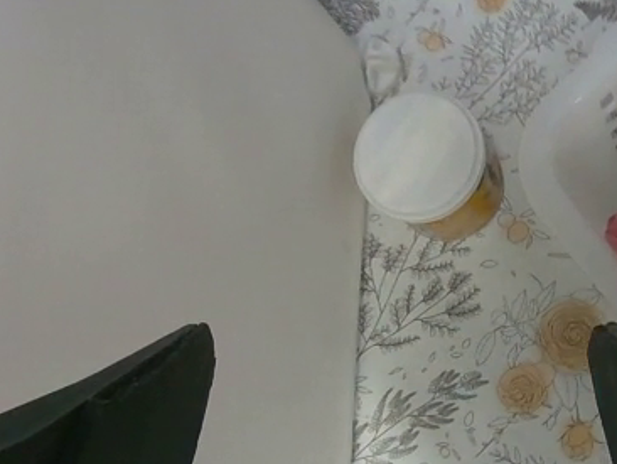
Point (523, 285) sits 359 mm from the camera.
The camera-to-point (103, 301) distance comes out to 216 mm.
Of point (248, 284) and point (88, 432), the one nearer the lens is point (88, 432).
